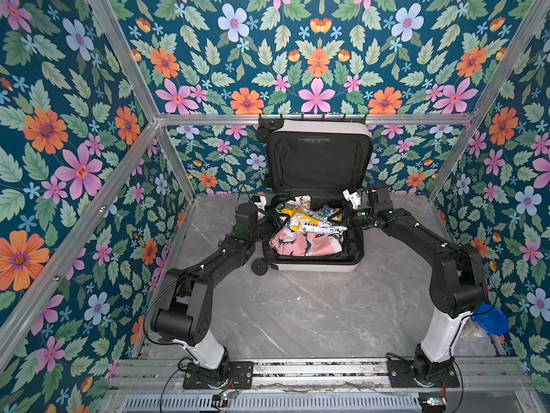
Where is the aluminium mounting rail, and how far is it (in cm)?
(128, 377), 76.3 cm
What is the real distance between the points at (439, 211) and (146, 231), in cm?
127.3
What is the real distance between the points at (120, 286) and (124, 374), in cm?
26.4
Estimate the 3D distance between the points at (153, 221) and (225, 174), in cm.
36.1
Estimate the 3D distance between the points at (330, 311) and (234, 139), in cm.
75.9
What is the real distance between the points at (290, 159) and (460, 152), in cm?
71.4
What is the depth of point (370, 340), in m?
0.817
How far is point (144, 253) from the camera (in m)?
0.917
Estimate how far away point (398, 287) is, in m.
0.931
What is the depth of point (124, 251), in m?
0.817
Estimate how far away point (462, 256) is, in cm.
54.0
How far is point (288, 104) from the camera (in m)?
0.912
